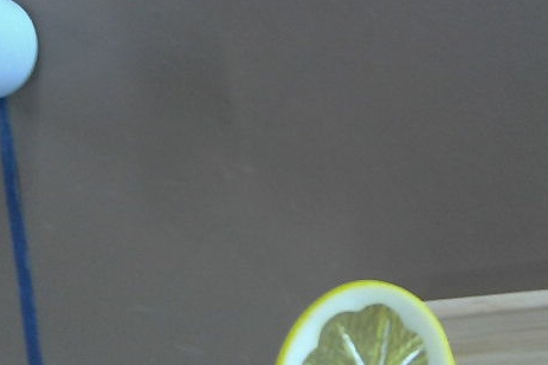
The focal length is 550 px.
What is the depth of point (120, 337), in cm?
29.3
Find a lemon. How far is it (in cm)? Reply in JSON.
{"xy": [367, 341], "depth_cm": 13.2}
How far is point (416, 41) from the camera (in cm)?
26.2
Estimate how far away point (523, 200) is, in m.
0.248
